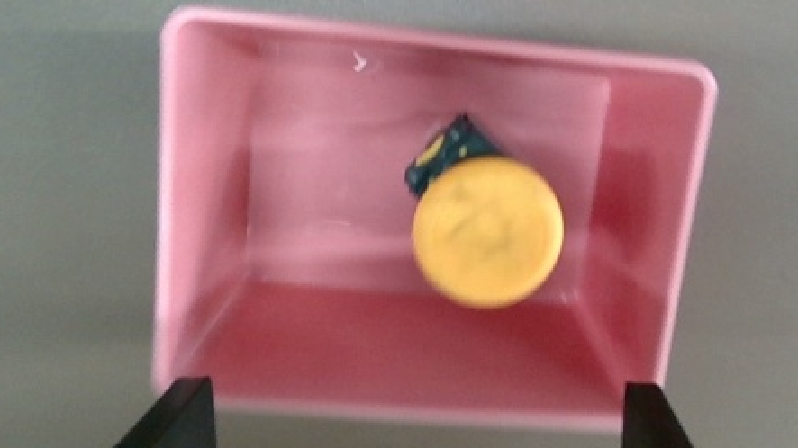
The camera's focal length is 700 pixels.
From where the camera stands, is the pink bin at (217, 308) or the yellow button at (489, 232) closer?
yellow button

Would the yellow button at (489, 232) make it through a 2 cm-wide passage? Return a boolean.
false

